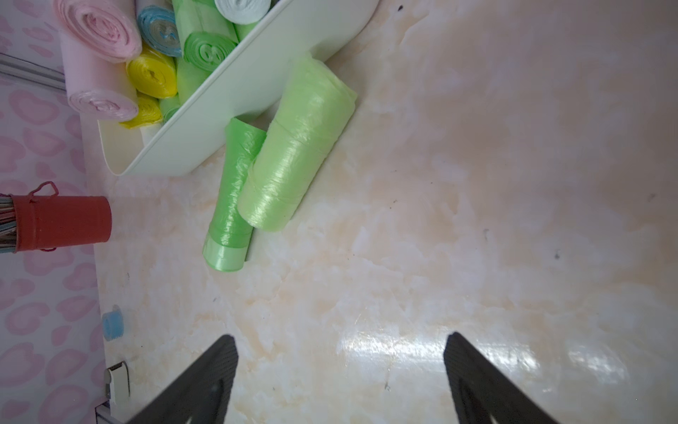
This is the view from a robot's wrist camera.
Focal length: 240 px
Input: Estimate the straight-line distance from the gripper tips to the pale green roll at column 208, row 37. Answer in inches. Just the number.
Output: 8.7
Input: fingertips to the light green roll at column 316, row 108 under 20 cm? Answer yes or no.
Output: yes
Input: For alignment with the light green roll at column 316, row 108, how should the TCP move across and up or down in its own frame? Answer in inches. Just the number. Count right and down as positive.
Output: [-0.6, -2.9]
